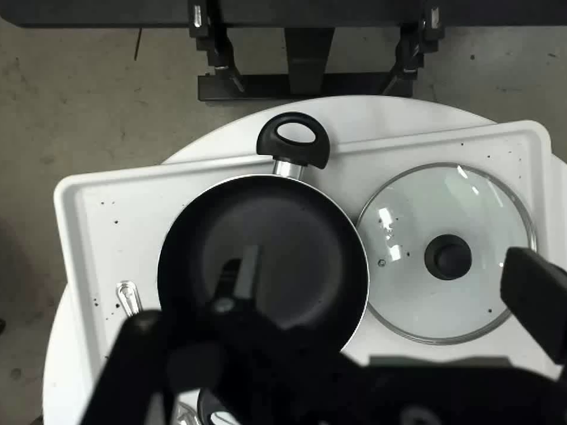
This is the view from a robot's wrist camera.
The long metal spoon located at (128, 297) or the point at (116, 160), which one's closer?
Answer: The long metal spoon located at (128, 297)
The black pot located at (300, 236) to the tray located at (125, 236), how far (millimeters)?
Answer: 246 mm
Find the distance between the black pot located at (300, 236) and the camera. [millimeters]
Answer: 609 mm
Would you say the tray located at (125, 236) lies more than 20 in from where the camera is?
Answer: Yes
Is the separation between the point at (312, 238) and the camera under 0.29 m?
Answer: No
